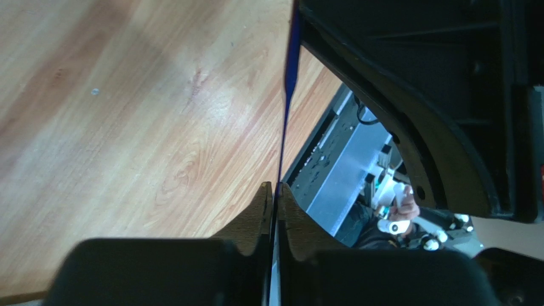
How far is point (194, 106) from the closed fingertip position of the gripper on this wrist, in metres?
0.081

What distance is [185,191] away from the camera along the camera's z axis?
213mm

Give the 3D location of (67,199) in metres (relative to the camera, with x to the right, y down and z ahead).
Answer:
(-0.107, 0.023, 0.141)

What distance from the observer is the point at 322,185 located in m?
0.497

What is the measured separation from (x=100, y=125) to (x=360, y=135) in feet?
1.623

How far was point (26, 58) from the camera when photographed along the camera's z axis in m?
0.104

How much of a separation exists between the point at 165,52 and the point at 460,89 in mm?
143

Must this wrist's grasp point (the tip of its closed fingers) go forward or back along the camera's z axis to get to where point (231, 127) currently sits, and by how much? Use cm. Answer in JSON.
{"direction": "forward", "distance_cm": 7.5}

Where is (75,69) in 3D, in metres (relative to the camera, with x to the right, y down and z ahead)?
(-0.087, -0.037, 0.118)

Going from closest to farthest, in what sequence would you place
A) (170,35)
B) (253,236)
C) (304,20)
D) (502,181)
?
(253,236)
(502,181)
(304,20)
(170,35)

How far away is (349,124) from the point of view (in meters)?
0.468

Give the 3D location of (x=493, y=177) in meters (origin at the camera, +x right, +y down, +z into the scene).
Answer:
(0.083, 0.008, 0.104)

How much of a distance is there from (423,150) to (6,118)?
180 mm

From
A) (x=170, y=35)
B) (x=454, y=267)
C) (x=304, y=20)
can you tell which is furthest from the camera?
(x=170, y=35)

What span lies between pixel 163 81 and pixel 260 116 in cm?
10.8

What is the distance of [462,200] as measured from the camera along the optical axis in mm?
118

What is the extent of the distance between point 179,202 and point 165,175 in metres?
0.035

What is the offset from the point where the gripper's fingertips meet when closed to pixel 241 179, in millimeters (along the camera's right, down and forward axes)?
(-33, 5, 124)

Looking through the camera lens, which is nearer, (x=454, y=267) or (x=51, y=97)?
(x=454, y=267)

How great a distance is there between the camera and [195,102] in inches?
7.13

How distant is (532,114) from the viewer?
0.326ft

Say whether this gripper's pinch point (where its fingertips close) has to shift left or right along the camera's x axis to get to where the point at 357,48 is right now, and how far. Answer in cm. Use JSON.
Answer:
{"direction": "right", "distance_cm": 3.5}

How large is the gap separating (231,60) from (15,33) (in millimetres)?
114

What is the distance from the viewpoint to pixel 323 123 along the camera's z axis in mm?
386

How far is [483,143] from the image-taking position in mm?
108

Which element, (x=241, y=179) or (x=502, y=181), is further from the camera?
(x=241, y=179)
